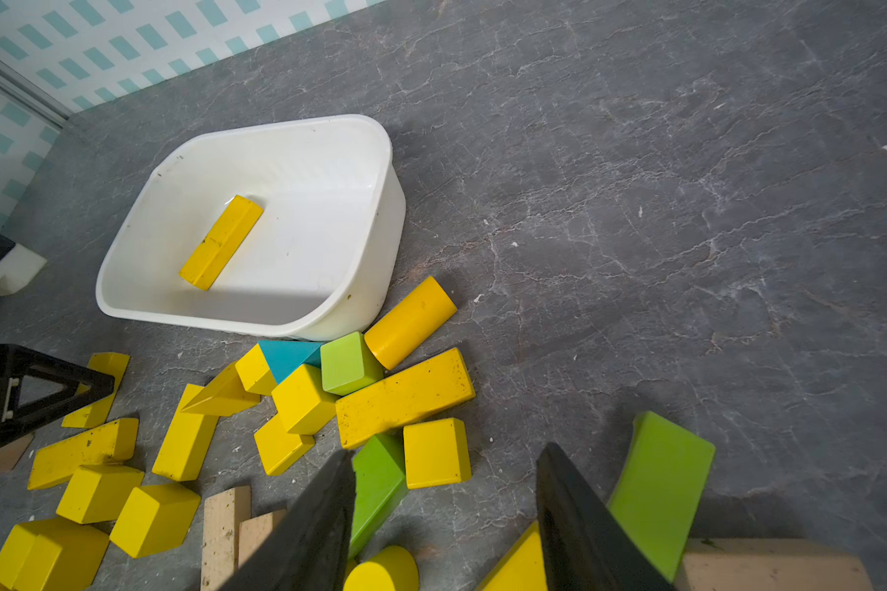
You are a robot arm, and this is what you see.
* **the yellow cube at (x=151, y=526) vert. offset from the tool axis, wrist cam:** Down 0.134 m.
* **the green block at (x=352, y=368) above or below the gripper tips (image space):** Above.
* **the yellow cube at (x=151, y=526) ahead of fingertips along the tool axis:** 0.061 m.
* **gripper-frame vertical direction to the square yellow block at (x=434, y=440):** Down.
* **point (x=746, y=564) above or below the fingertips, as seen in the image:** Below.
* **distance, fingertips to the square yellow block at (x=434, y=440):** 0.092 m.
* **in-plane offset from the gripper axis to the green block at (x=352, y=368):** Left 0.059 m, down 0.052 m.
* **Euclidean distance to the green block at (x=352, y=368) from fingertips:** 0.133 m.
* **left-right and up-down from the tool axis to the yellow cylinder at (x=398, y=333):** Left 0.030 m, down 0.036 m.
